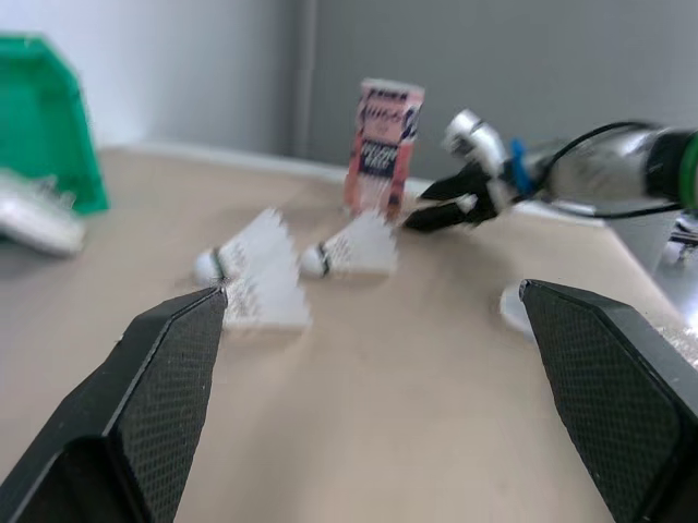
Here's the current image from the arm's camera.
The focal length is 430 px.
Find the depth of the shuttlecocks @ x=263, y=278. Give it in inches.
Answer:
Looks like 12.5 inches.
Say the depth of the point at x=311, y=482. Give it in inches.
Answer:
7.6 inches from the camera.
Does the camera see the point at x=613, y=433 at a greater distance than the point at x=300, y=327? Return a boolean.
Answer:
false
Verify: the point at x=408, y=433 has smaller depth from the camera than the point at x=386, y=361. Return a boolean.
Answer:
true
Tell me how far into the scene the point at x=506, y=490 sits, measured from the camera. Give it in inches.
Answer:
Maybe 7.8 inches.
